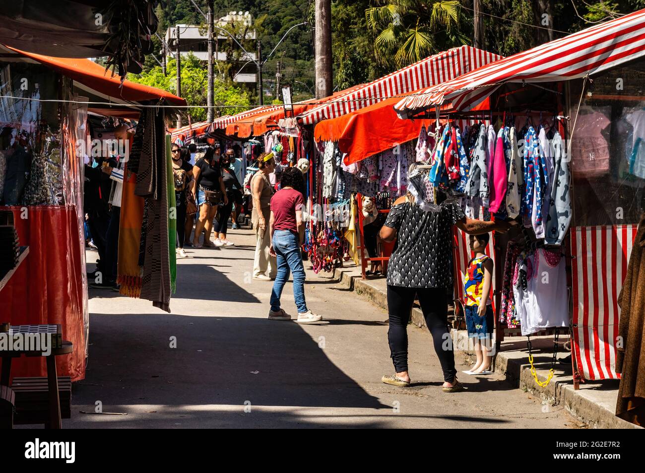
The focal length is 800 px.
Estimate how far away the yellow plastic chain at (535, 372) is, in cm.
718.4
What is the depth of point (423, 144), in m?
8.633
